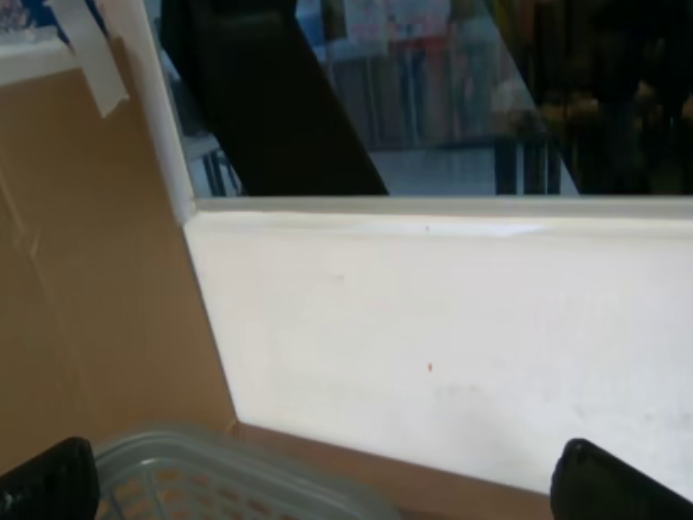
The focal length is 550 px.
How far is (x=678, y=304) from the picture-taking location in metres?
0.541

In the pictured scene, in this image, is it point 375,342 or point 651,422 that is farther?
point 375,342

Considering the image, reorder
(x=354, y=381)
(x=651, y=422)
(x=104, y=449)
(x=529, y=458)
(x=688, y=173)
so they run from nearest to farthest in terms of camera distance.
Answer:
1. (x=104, y=449)
2. (x=688, y=173)
3. (x=651, y=422)
4. (x=529, y=458)
5. (x=354, y=381)

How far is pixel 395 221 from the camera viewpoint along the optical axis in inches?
25.11

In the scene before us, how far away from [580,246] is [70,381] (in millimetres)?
577

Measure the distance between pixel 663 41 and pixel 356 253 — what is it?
1.204 feet

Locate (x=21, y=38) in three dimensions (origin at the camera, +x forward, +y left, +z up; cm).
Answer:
(55.1, 33.4, 22.8)

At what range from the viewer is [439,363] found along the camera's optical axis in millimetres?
689

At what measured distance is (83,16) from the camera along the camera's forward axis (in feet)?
2.004

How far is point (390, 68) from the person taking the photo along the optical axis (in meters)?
0.599

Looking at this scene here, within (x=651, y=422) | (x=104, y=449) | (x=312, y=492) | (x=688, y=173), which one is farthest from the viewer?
(x=651, y=422)

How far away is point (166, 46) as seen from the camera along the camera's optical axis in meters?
0.712

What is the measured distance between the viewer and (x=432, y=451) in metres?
0.754

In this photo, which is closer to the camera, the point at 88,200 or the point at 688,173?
the point at 688,173

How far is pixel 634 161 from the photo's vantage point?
0.538 metres

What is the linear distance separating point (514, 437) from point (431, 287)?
223mm

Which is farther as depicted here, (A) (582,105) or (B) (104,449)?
(A) (582,105)

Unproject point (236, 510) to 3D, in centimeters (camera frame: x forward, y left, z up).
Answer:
(45.5, 9.4, -21.2)

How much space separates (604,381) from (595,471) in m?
0.587

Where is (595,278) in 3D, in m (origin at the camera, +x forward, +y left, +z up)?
(0.565, -0.250, -0.019)

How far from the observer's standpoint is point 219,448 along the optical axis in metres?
0.449

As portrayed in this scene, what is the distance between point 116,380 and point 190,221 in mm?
239

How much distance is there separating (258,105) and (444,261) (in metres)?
0.301
